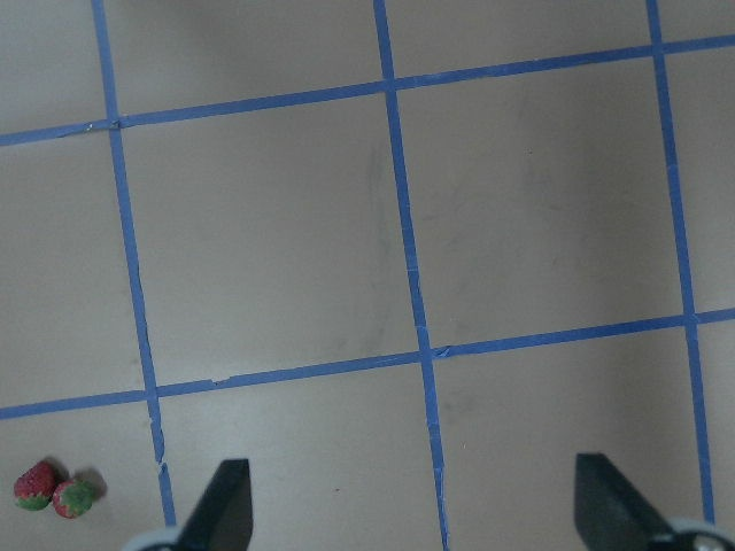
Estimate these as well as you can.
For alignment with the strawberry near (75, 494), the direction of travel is left.
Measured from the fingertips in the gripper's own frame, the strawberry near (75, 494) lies 264 mm to the left, 156 mm down and 272 mm forward.
